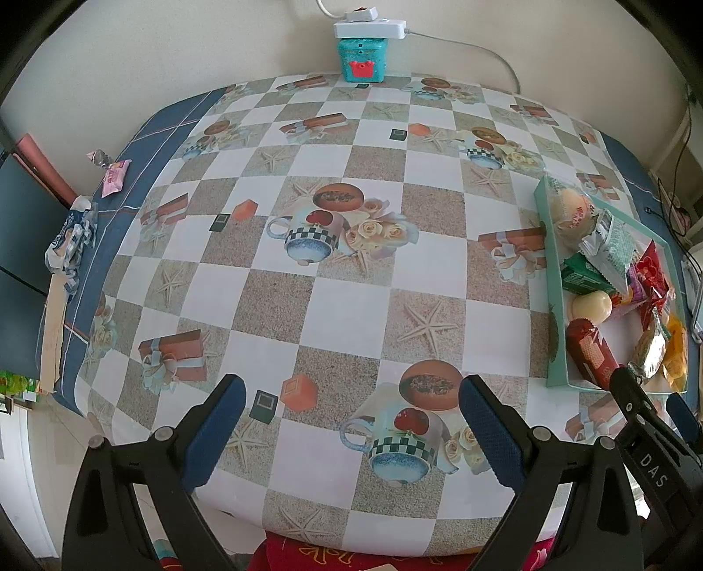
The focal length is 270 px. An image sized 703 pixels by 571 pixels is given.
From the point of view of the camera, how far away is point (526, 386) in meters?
0.185

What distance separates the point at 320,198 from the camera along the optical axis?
0.265 meters

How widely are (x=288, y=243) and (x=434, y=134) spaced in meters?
0.239

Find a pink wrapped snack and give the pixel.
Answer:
(115, 176)

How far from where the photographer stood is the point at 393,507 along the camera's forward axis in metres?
0.160

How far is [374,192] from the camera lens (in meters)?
0.262

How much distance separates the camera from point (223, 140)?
0.331 metres

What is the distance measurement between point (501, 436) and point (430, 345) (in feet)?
0.448

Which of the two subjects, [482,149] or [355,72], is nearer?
[482,149]

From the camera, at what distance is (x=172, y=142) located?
1.180ft

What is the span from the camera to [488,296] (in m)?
0.215

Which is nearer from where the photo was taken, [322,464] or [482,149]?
[322,464]

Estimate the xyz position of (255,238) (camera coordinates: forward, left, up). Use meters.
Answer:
(0.255, 0.095, 0.064)

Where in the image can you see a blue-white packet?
(72, 239)

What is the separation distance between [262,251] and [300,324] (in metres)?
0.085

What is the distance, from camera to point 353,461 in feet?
0.582

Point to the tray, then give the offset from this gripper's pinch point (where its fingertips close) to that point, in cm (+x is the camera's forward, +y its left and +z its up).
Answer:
[554, 281], offset (6.4, -18.7, 5.3)

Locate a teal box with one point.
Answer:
(362, 59)

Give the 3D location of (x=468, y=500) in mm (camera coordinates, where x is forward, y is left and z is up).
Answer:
(156, -94, -158)

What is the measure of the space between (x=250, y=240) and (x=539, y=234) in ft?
1.001

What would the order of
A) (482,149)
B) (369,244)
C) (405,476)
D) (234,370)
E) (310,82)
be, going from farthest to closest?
(310,82) > (482,149) > (369,244) > (234,370) > (405,476)
